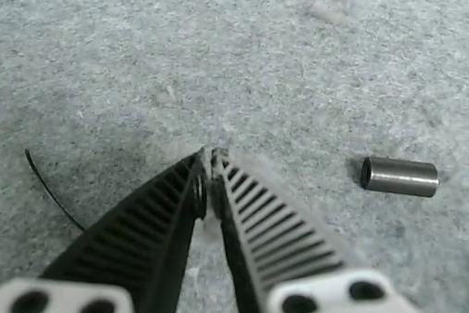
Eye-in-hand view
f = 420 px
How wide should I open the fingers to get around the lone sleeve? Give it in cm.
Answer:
1.7 cm
